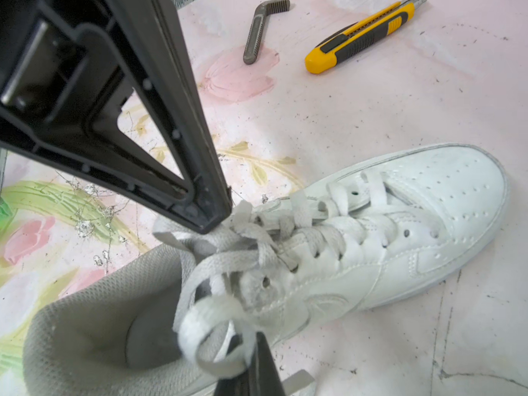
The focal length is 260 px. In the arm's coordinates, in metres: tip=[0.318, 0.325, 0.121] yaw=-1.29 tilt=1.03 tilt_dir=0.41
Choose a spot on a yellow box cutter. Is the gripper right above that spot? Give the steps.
Yellow box cutter: pixel (364, 33)
Spot straight below the gripper: (276, 358)
Gap right in the image ≈ 0.119 m
Gap up in the image ≈ 0.298 m
Image right, in the arm's axes = (cos(yaw), sin(yaw)) = (cos(-1.29), sin(-1.29)) = (0.277, -0.961)
Image up, in the arm's axes = (-sin(yaw), cos(yaw)) = (0.961, 0.277)
Move = gap right · image right + gap up · image up = 0.119 · (0.277, -0.961) + 0.298 · (0.961, 0.277) = (0.319, -0.032) m
Target = tip + move = (0.318, 0.325) + (0.319, -0.032) = (0.637, 0.293) m
Distance to move = √(0.319² + (-0.032)²) = 0.321 m
Lined up (within 0.02 m)? 0.321 ≥ 0.02, so no
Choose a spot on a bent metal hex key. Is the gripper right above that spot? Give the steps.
Bent metal hex key: pixel (258, 30)
Spot straight below the gripper: (276, 358)
Gap right in the image ≈ -0.004 m
Gap up in the image ≈ 0.372 m
Image right, in the arm's axes = (cos(yaw), sin(yaw)) = (cos(-1.29), sin(-1.29)) = (0.277, -0.961)
Image up, in the arm's axes = (-sin(yaw), cos(yaw)) = (0.961, 0.277)
Move = gap right · image right + gap up · image up = -0.004 · (0.277, -0.961) + 0.372 · (0.961, 0.277) = (0.356, 0.107) m
Target = tip + move = (0.318, 0.325) + (0.356, 0.107) = (0.674, 0.432) m
Distance to move = √(0.356² + 0.107²) = 0.372 m
Lined up (within 0.02 m)? 0.372 ≥ 0.02, so no
